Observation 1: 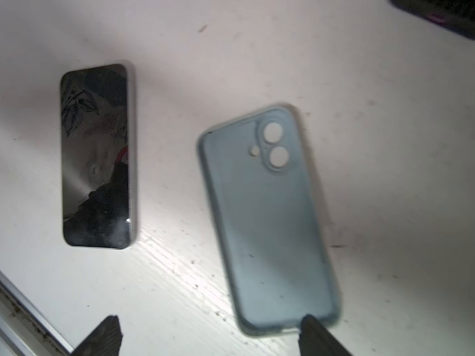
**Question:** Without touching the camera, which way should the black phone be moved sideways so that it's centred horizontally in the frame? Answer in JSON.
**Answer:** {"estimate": "right"}

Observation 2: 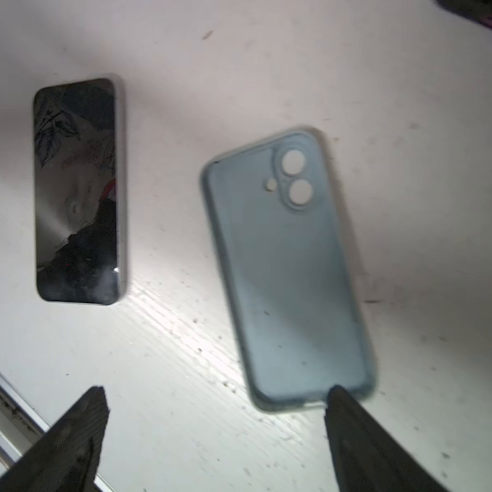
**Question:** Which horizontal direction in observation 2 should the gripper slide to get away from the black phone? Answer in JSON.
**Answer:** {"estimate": "right"}

